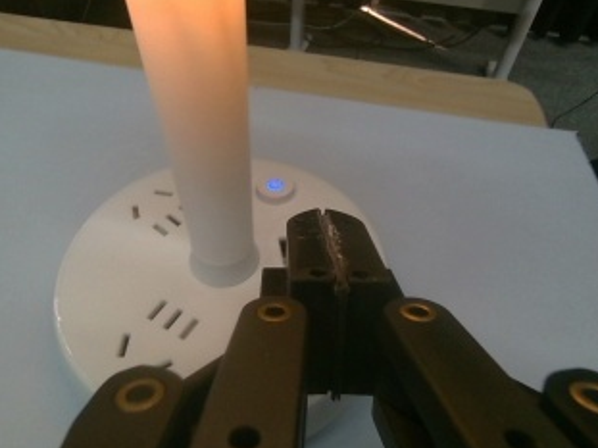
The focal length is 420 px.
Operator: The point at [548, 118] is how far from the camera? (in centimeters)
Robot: 150.9 cm
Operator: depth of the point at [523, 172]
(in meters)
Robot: 0.241 m
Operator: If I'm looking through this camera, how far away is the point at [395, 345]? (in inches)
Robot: 2.6 in
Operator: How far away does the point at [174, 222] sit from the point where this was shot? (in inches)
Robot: 6.2 in
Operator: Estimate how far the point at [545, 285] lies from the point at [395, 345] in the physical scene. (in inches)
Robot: 6.1 in
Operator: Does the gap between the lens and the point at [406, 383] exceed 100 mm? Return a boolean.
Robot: False
